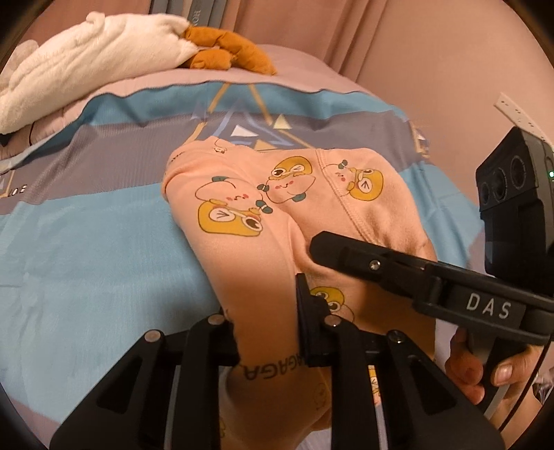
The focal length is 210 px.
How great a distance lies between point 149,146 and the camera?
24.8cm

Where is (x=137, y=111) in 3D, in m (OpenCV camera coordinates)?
(-0.227, -0.184, 0.251)

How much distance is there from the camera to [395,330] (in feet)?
0.23

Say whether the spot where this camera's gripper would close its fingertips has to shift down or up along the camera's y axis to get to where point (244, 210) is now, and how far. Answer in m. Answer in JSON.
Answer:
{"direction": "up", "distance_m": 0.042}

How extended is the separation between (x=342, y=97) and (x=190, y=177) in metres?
0.41

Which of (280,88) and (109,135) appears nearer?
(109,135)

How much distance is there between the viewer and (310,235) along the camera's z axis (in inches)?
4.89

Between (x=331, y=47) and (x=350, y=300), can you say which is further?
(x=331, y=47)

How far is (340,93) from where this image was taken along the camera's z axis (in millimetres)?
380

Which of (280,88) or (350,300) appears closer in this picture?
(350,300)

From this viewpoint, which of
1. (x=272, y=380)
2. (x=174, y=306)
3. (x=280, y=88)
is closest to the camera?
(x=272, y=380)

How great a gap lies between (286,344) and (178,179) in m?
0.11

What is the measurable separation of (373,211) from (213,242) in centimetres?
9.4

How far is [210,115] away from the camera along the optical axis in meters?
0.31

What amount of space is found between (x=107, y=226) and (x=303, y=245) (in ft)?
0.62

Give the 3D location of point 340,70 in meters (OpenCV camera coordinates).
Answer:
(0.401, -0.992, 1.045)

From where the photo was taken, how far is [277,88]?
1.032ft

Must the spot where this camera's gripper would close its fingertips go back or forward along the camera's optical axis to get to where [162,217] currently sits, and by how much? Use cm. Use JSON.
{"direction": "forward", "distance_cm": 5.7}

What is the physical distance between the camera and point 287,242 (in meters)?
0.11

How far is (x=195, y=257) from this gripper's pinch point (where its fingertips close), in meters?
0.08

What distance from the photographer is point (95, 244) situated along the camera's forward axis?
147 mm

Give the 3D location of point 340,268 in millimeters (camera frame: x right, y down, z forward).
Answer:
(31, 22, 101)

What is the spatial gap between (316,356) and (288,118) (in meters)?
0.39

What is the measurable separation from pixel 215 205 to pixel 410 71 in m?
1.32

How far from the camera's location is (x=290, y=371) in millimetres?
67

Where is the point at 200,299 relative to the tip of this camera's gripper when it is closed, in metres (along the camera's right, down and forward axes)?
(-0.060, 0.023, 0.020)

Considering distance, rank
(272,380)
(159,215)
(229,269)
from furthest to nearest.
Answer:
(159,215) > (229,269) > (272,380)
